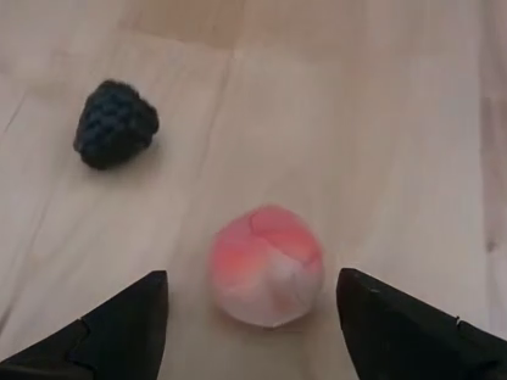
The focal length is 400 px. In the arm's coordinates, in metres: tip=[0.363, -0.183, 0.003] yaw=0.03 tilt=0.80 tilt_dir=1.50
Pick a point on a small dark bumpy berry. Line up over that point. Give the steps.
Small dark bumpy berry: at (120, 117)
Where the gripper would land: (244, 291)
Offset right in the image ≈ -0.037 m
Offset up in the image ≈ 0.045 m
Image right, in the arm's axes = (cos(yaw), sin(yaw)) = (cos(0.03), sin(0.03)) = (1.000, 0.030)
Image up, in the arm's axes = (-sin(yaw), cos(yaw)) = (-0.030, 1.000)
Move = offset right × image right + offset up × image up = -0.037 × (1.000, 0.030) + 0.045 × (-0.030, 1.000) = (-0.038, 0.044) m
New position = tip + move = (0.363, -0.183) + (-0.038, 0.044) = (0.325, -0.139) m
Distance to move = √((-0.038)² + 0.044²) = 0.058 m
Already lined up (within 0.02 m)? 0.058 ≥ 0.02, so no
